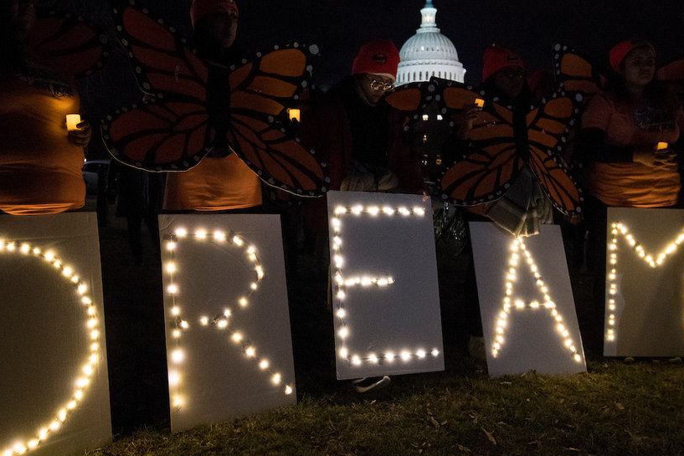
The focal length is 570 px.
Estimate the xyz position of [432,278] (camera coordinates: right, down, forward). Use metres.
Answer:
(0.59, 0.33, 3.73)

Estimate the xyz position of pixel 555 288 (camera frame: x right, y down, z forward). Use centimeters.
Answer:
(147, 42, 399)

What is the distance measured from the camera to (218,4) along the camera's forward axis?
119 inches

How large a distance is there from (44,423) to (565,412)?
2.76 metres

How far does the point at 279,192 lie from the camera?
3.76 metres

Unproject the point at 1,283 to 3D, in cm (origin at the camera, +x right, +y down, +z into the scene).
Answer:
(-146, 24, 236)

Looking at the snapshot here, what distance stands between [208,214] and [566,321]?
2.57 m

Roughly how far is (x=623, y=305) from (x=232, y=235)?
2.88 m

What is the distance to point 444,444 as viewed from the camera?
2896 millimetres

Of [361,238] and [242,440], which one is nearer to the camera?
[242,440]

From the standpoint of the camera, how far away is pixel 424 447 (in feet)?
9.41

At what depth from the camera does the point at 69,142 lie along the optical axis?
2.82 m

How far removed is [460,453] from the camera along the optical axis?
9.27 ft

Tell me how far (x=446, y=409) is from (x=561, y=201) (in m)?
1.54

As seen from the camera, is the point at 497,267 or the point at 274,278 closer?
the point at 274,278

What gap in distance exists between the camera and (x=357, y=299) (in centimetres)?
345

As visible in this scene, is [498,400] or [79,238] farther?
[498,400]

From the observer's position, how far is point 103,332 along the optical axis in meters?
2.71

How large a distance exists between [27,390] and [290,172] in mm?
1649

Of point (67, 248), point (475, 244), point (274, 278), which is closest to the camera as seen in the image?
point (67, 248)

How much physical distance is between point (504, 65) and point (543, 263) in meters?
1.38

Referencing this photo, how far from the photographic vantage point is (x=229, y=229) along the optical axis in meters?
3.03

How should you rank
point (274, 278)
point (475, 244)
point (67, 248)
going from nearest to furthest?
point (67, 248), point (274, 278), point (475, 244)
